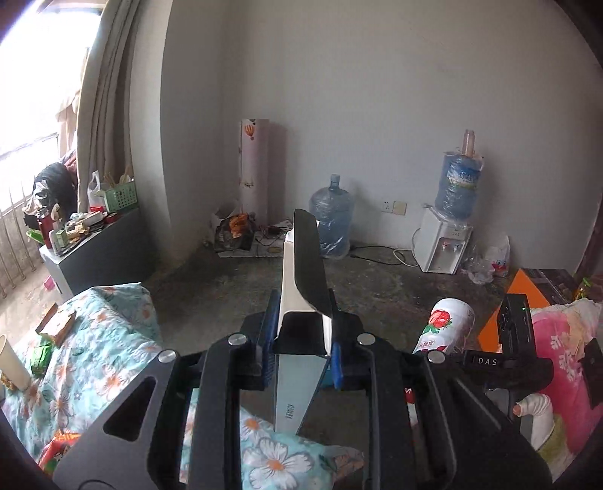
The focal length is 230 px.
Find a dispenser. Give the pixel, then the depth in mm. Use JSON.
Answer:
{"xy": [445, 245], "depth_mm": 1238}

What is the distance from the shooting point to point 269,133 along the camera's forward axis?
140.9cm

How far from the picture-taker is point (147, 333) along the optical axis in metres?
0.437

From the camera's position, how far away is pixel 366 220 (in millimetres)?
1546

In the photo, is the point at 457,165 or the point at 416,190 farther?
the point at 416,190

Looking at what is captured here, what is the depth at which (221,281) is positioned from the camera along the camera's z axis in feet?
3.838

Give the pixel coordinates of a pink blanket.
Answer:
(558, 358)

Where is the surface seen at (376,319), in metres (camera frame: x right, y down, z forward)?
(0.340, 0.368, 0.991)

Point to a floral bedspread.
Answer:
(94, 358)

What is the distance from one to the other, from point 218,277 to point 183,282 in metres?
0.206

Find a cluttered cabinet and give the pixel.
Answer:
(94,245)

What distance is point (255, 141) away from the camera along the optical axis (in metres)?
1.238

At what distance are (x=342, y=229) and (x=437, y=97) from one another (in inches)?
42.42

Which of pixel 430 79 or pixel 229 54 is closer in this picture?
pixel 430 79

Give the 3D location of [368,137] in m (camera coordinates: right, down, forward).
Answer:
(0.404, -0.640, 1.304)

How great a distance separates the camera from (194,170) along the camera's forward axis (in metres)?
1.268

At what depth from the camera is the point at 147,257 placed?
111.4 cm

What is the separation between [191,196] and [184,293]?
59.3cm

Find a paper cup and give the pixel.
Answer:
(13, 362)

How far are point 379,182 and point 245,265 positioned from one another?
0.988m

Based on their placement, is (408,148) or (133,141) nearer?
(133,141)

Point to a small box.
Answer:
(57, 324)

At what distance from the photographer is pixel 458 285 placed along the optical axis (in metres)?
1.214
